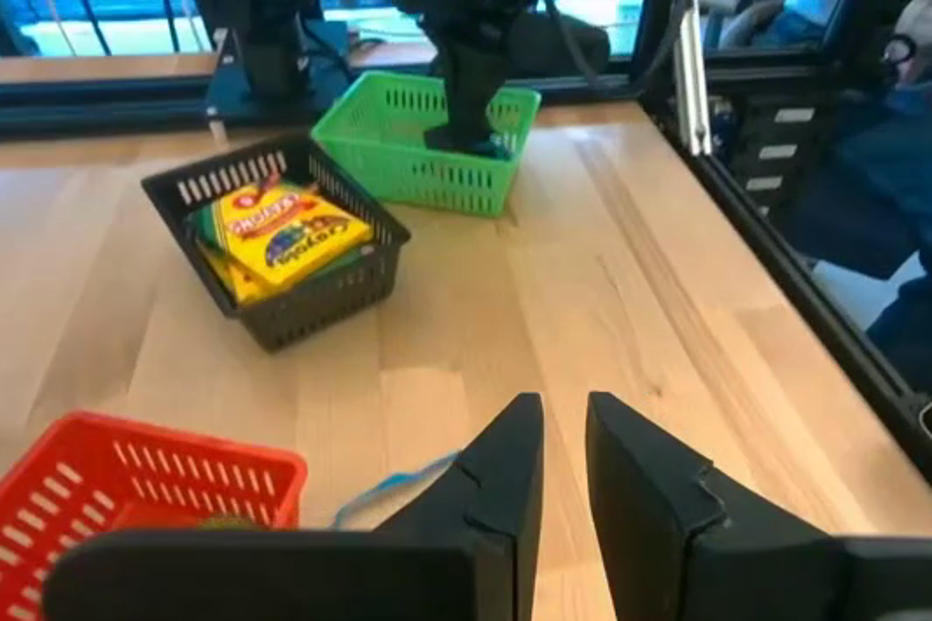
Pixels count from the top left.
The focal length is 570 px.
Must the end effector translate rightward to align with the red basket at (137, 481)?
No
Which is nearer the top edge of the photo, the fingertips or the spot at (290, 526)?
The fingertips are nearer the top of the photo than the spot at (290, 526).
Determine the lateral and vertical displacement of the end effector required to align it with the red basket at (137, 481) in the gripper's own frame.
Move 18.4 centimetres left and 10.4 centimetres down.
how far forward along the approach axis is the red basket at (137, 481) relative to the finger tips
About 12.3 centimetres, forward only.
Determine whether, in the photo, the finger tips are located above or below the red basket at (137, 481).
In the photo, the finger tips are above the red basket at (137, 481).
